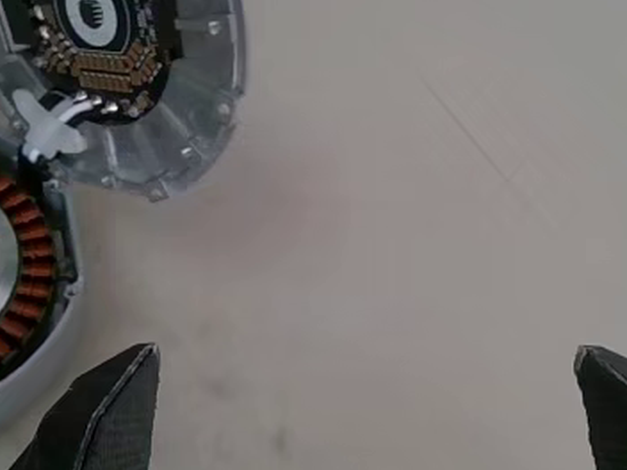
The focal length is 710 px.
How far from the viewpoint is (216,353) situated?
0.205 m

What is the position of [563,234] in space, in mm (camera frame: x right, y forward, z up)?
(97, 276, 0)

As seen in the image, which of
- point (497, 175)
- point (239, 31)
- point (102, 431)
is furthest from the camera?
point (497, 175)

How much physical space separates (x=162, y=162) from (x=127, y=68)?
24 millimetres

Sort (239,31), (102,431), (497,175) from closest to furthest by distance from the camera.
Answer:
(102,431), (239,31), (497,175)

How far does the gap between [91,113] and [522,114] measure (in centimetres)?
20.0

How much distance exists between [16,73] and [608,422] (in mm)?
162

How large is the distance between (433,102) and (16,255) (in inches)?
7.24

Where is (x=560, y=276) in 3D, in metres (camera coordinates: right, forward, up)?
(0.091, 0.261, -0.015)

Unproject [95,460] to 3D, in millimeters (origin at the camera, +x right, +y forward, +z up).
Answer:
(-24, 75, -25)

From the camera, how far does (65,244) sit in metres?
0.189

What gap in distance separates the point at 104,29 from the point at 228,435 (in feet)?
0.361

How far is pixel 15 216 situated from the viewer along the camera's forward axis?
0.189 meters

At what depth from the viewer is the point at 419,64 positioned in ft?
1.017

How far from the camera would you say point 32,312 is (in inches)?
6.89

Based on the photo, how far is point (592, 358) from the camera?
10.2 centimetres

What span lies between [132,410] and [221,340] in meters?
0.118

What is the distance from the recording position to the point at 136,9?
0.529ft

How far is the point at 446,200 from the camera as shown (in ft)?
0.879

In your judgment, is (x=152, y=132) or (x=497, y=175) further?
(x=497, y=175)

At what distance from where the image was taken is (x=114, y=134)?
0.178 m

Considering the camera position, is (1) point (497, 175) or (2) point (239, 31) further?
(1) point (497, 175)
